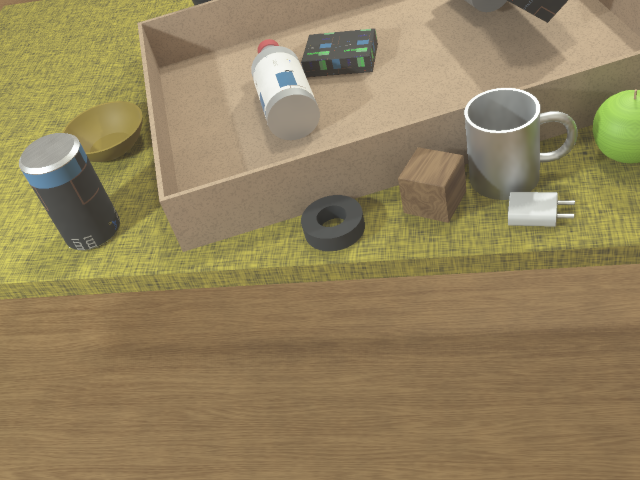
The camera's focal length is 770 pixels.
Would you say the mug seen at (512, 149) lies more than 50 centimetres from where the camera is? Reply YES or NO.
YES
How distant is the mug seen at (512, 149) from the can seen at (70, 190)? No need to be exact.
Approximately 45 centimetres
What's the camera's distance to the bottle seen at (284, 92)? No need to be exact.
Approximately 90 centimetres
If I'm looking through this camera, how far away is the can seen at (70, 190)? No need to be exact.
Approximately 81 centimetres
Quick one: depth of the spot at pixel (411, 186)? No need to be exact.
Approximately 78 centimetres
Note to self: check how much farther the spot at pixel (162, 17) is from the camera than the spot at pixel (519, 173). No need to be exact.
Approximately 30 centimetres
